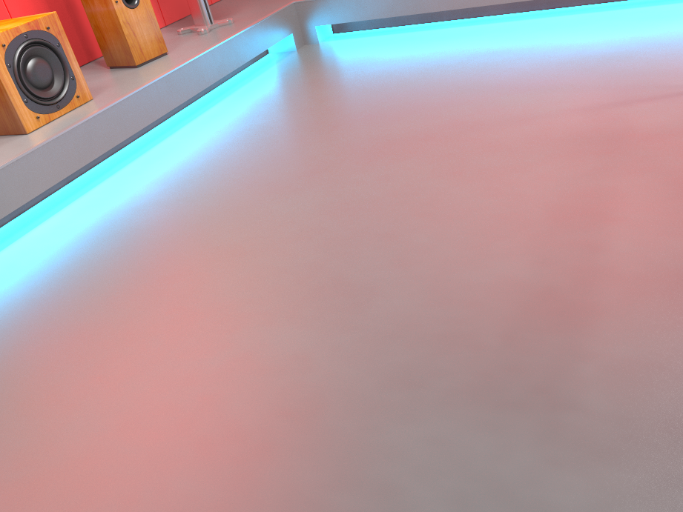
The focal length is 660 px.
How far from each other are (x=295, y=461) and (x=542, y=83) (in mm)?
1875

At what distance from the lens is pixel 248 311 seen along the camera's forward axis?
1.60 meters

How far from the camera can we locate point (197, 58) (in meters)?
3.05

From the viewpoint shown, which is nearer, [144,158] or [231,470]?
[231,470]

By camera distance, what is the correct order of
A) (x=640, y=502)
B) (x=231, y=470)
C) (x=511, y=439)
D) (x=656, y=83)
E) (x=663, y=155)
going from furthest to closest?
(x=656, y=83), (x=663, y=155), (x=231, y=470), (x=511, y=439), (x=640, y=502)

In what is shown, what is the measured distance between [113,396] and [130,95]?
1.62 m

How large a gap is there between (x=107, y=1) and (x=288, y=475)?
255 cm

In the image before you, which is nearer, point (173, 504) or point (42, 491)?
point (173, 504)

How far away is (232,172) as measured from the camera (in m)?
2.40

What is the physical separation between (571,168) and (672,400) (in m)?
0.92

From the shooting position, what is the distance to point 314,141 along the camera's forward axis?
97.7 inches

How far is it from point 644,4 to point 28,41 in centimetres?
271

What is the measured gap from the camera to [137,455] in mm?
1267

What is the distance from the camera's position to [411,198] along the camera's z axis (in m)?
1.92

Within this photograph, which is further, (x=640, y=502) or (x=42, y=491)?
(x=42, y=491)

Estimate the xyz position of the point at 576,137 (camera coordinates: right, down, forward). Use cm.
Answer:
(73, -37, 202)

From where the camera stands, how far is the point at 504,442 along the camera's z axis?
110 cm

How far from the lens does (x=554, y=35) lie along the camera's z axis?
298 cm

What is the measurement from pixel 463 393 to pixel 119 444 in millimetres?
679

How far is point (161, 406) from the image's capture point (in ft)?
4.51

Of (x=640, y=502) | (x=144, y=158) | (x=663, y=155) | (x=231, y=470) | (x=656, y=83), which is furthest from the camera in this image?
(x=144, y=158)

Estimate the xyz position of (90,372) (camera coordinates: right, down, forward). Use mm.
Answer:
(-580, 269, 1533)

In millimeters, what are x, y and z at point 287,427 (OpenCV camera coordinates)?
(-101, 322, 1242)
